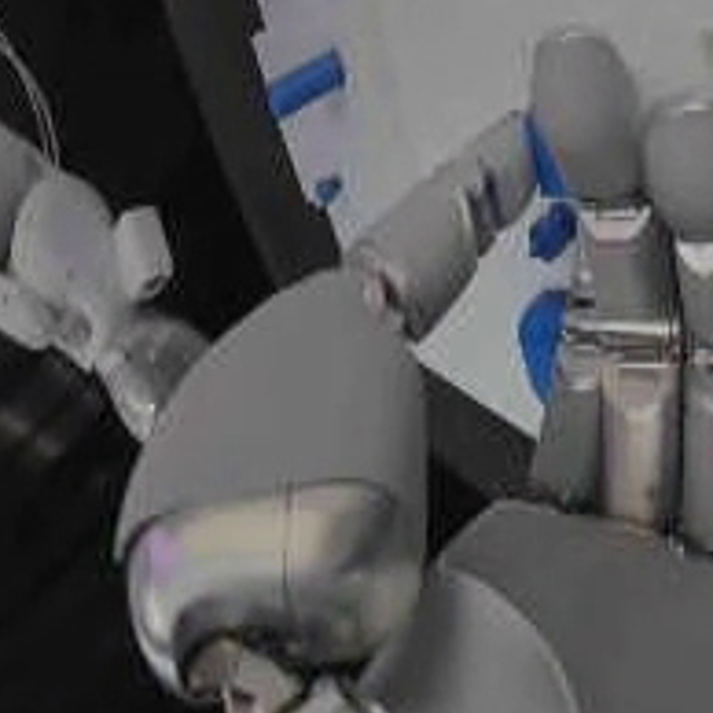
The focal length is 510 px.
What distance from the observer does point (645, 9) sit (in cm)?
9.3

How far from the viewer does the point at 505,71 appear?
14.7 cm

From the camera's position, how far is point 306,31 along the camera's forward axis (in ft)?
0.79

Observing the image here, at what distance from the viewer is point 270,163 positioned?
1.514ft

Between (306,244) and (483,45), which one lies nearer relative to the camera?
(483,45)

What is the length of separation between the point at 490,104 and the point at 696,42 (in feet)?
0.28

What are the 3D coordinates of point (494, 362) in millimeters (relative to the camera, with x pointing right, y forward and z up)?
(78, 280, -3)

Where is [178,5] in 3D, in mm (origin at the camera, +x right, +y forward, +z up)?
(-222, 509, 300)

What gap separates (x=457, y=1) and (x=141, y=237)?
289 millimetres

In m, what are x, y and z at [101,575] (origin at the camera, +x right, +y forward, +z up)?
(-0.686, 1.264, -0.471)

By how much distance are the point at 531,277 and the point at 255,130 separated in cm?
33.6

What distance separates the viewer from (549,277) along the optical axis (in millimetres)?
193

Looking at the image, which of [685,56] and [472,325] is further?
[472,325]

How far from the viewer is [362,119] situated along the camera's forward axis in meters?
0.23

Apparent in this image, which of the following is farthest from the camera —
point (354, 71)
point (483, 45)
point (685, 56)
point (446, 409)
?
point (446, 409)

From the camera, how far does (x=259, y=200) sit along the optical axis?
0.58m

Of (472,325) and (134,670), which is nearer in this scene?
(472,325)

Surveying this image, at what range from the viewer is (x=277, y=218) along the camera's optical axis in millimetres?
538

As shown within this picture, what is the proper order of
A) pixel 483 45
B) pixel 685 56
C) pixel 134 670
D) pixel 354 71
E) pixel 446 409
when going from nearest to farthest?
pixel 685 56, pixel 483 45, pixel 354 71, pixel 446 409, pixel 134 670

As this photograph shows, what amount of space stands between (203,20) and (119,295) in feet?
0.77

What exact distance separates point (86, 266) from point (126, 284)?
0.108 feet

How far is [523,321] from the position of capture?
8.18 inches

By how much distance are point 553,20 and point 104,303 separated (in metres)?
0.35
